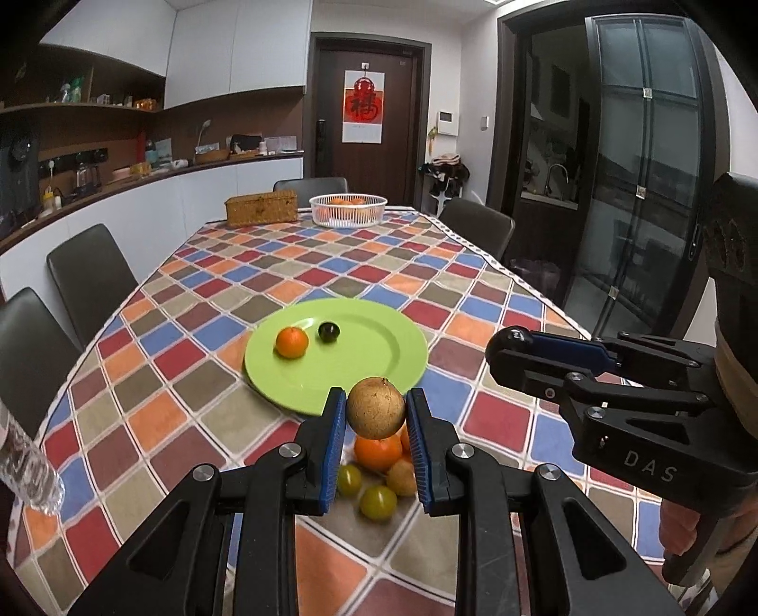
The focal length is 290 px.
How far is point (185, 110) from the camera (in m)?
1.358
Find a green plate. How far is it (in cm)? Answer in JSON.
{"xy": [374, 360], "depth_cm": 34.9}
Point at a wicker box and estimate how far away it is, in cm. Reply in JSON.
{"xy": [262, 207], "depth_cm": 88.7}
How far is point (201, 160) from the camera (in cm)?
158.4
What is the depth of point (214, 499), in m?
0.060
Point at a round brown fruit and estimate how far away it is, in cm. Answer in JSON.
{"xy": [375, 406], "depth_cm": 11.4}
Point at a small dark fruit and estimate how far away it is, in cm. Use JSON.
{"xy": [328, 330], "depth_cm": 36.6}
